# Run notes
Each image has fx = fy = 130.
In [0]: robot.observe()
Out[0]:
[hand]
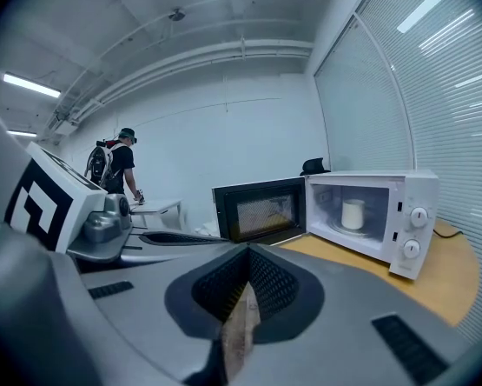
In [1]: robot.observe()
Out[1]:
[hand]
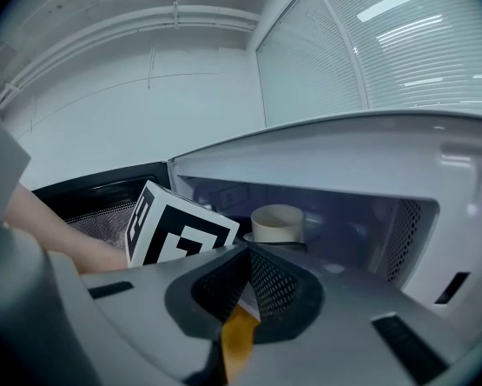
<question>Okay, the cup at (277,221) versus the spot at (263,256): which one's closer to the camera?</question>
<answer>spot at (263,256)</answer>
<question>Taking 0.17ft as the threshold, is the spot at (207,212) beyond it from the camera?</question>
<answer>yep</answer>
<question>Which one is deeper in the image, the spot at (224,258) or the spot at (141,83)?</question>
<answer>spot at (141,83)</answer>
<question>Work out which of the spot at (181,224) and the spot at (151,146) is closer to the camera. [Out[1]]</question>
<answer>spot at (181,224)</answer>
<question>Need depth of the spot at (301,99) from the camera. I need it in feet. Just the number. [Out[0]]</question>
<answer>5.8</answer>
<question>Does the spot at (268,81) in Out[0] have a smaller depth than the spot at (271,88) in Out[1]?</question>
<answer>nope</answer>
